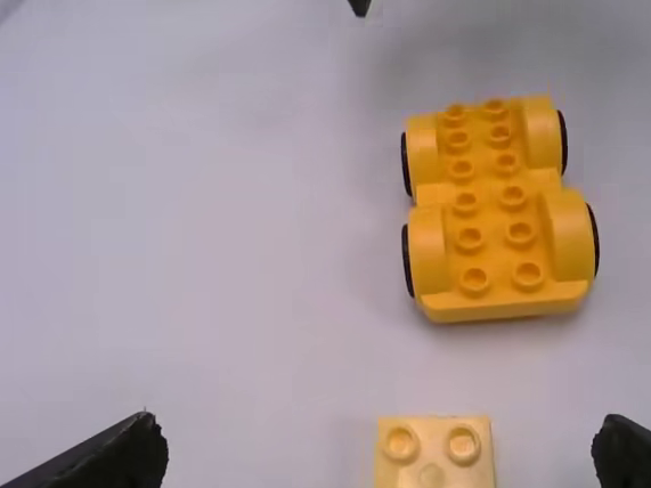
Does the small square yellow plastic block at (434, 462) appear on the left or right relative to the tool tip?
I'd say right.

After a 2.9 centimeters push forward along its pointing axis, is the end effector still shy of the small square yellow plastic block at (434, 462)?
No

